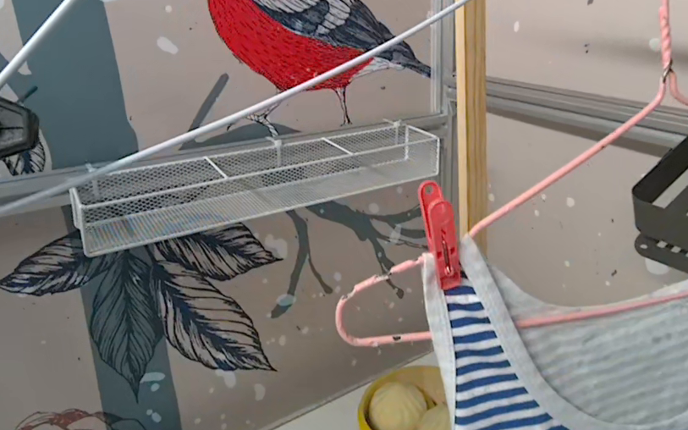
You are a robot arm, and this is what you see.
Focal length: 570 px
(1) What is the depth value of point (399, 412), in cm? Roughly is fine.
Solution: Roughly 74 centimeters.
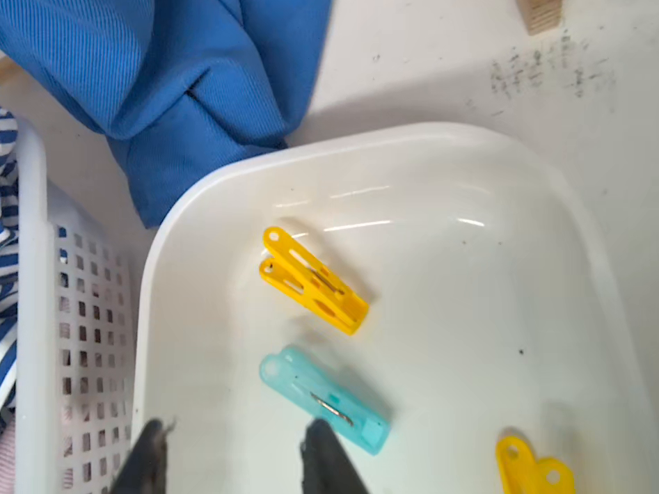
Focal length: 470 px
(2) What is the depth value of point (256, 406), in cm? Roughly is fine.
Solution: Roughly 23 centimeters.
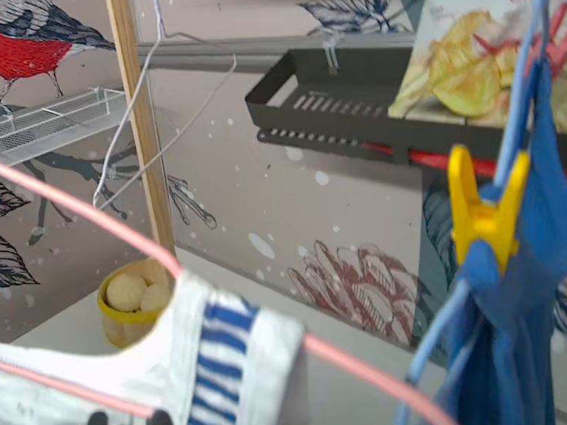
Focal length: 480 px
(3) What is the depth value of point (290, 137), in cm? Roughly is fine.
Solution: Roughly 64 centimeters.
